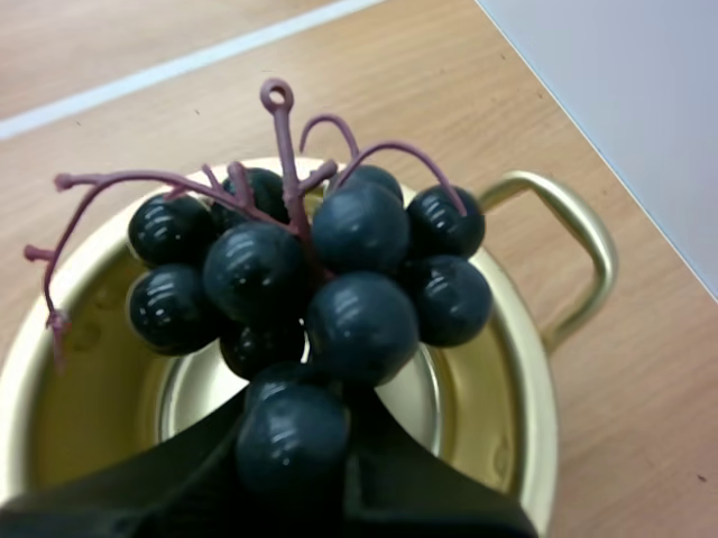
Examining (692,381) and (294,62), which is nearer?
(692,381)

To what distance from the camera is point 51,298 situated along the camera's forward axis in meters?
0.137

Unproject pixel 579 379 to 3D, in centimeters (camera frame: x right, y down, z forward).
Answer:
(10.1, 4.9, 20.0)

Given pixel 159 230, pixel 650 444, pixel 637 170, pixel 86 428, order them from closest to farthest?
pixel 159 230 → pixel 86 428 → pixel 650 444 → pixel 637 170

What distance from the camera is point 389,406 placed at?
19.0 centimetres

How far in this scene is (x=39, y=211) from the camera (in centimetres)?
22.5

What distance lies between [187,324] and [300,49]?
228mm

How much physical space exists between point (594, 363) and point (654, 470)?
5.0 cm

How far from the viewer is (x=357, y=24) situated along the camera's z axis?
0.273 m

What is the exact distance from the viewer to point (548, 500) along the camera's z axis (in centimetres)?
11.5

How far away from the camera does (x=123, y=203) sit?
0.748 ft

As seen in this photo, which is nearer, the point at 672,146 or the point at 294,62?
the point at 672,146

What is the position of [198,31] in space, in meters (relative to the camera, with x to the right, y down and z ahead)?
(-0.102, -0.151, 0.269)

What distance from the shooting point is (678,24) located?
0.177 meters

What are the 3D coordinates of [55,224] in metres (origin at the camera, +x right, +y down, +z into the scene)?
(-0.159, -0.025, 0.223)

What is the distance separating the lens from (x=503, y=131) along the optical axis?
247mm

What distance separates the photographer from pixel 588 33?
21.6cm

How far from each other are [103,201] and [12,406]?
0.134 metres

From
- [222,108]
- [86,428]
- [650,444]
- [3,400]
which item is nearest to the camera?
[3,400]

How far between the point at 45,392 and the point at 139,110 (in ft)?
0.581

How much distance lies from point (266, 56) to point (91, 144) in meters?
0.113

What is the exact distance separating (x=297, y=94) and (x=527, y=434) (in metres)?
0.217

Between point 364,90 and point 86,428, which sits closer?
point 86,428
